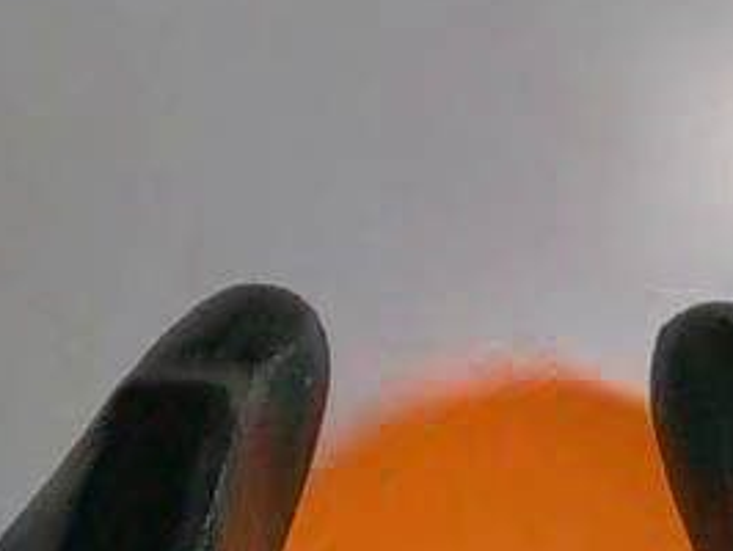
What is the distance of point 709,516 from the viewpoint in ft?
0.31

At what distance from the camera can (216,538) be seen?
0.07 m

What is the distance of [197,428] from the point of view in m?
0.07

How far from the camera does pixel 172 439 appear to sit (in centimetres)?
7.3

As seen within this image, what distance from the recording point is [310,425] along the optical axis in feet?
0.35

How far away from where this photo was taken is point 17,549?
0.228 feet

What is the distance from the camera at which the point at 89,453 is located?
0.07 metres

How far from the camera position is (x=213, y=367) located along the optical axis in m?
0.08
